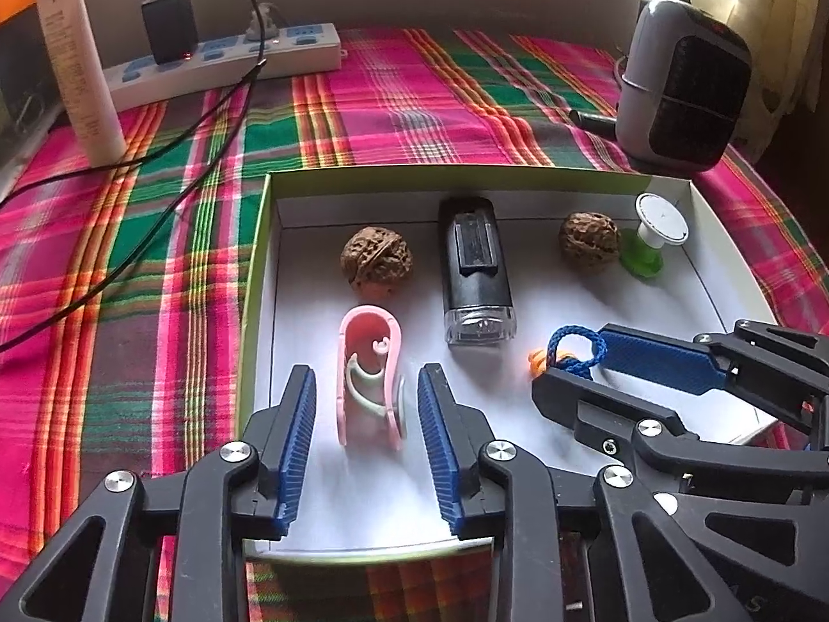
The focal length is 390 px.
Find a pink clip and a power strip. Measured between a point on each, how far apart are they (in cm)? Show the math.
Pink clip: pixel (371, 333), depth ~ 13.8 cm
Power strip: pixel (303, 50), depth ~ 29.0 cm
Offset in the image plane ~ 21.6 cm
Depth offset = 29.0 - 13.8 = 15.2 cm
Total distance = sqrt(offset in the image plane**2 + depth offset**2) = sqrt(21.6**2 + 15.2**2) = 26.4 cm
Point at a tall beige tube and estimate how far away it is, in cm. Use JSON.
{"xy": [72, 52], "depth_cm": 16.7}
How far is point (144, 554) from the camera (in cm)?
5.4
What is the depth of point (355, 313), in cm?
13.8
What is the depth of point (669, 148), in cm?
21.6
